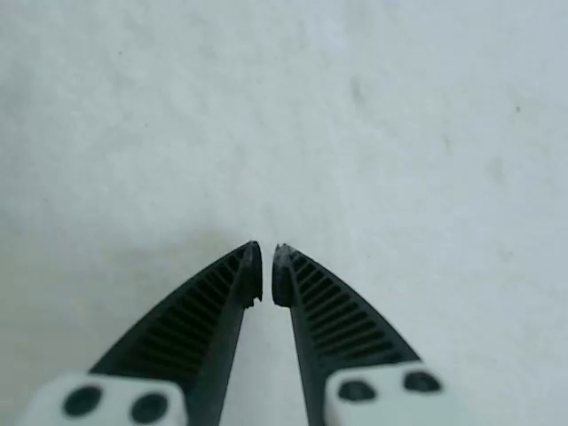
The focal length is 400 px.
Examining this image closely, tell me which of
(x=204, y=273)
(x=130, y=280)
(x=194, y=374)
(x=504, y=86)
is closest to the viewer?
(x=194, y=374)

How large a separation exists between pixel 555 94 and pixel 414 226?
0.368 ft

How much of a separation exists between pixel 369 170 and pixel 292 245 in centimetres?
5.0

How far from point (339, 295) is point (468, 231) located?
0.11 meters

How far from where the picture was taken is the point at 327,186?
179mm

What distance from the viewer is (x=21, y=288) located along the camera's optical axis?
0.15m

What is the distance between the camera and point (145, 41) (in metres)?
0.17

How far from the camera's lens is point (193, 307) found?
0.10 m

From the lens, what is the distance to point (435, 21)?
0.20 m

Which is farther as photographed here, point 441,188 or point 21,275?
point 441,188

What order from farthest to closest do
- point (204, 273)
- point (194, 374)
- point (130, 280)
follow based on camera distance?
1. point (130, 280)
2. point (204, 273)
3. point (194, 374)

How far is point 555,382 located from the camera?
189 mm

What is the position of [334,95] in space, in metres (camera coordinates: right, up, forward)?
(0.019, 0.055, 0.186)

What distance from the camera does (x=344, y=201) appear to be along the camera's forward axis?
0.18m

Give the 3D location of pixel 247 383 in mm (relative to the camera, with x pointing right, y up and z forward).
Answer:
(-18, -68, 159)

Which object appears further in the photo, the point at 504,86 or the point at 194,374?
the point at 504,86

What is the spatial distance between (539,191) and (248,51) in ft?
0.52

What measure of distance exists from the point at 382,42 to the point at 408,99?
3.1cm

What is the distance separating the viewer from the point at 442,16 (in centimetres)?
20.6

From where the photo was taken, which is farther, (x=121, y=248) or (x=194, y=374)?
(x=121, y=248)

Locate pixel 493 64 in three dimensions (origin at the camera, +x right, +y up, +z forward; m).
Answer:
(0.104, 0.077, 0.208)

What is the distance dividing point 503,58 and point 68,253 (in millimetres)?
225

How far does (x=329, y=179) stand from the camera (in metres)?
0.18
